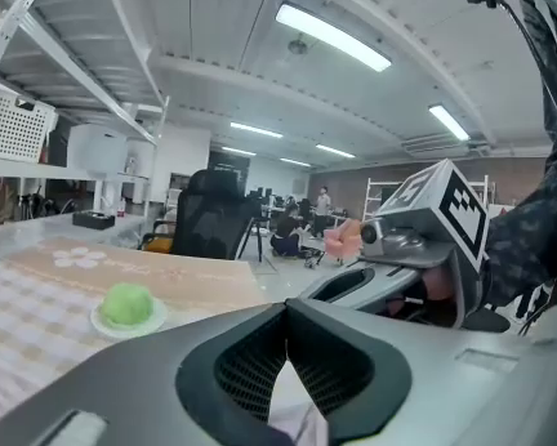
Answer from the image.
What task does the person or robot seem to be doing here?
Handling items on a table with grippers
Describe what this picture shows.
A wide-angle view past a gripper's dark jaws shows a table with a checked cloth and a round green item on a white plate, with another gripper bearing a black-and-white marker on the right and people in a workroom behind.
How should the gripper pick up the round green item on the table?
Close the jaws gently around its sides and lift it straight up, leaving the plate in place.
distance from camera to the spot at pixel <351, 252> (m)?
3.18m from the camera.
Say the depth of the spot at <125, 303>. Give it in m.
Roughly 0.30m from the viewpoint.
